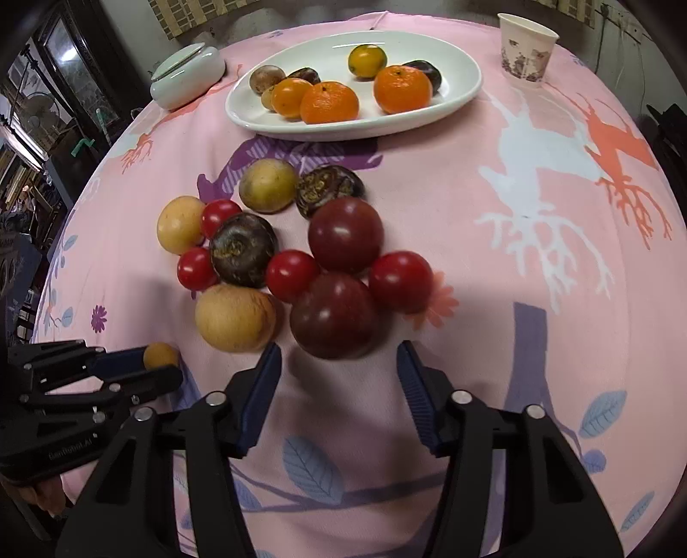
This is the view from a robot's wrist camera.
For point (178, 377) and point (466, 153), whose distance to the camera is larger?
a: point (466, 153)
b: point (178, 377)
=> a: point (466, 153)
In this picture, how far from the camera is point (288, 335)?
a: 5.5 inches
b: 2.6 inches
=> a: 5.5 inches
Measure the straight-line distance from point (288, 335) to point (258, 468).
a: 5.6 inches
b: 3.2 inches
=> b: 3.2 inches
